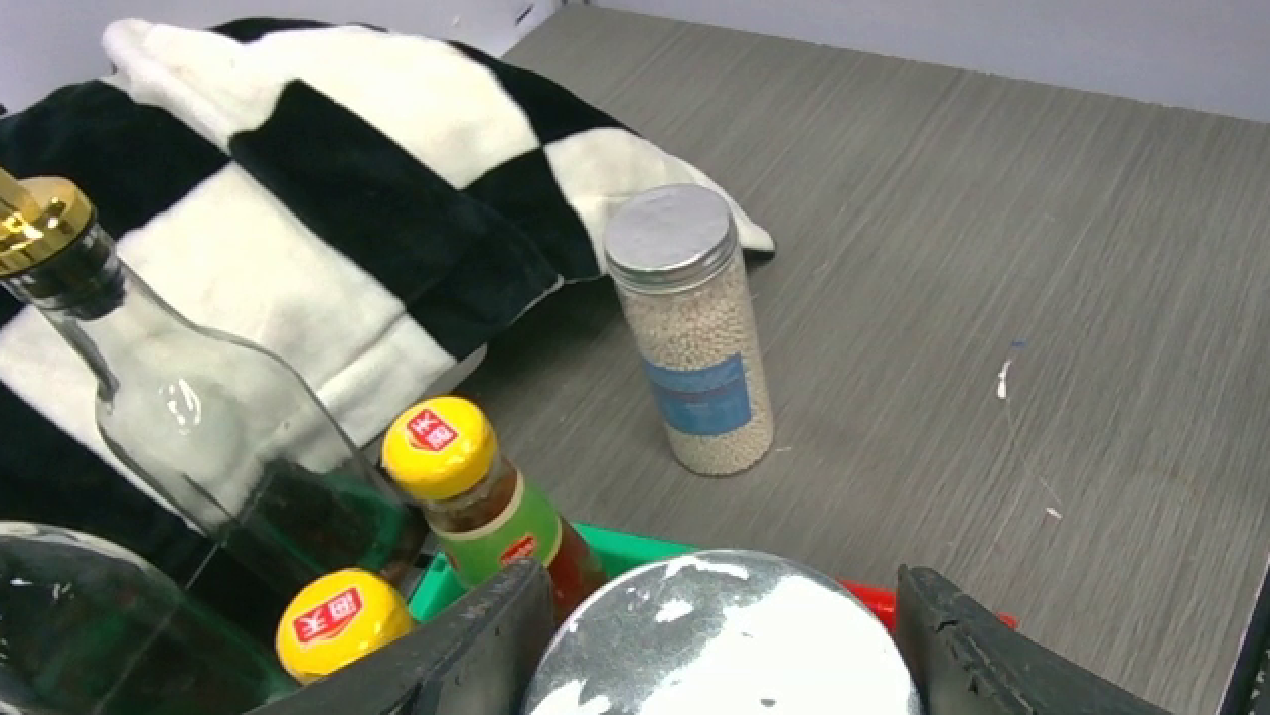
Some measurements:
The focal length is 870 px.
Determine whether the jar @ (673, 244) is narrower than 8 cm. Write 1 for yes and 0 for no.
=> 1
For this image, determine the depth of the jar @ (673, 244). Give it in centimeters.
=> ~36.5 cm
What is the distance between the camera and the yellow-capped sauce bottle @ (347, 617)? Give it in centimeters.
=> ~23.0 cm
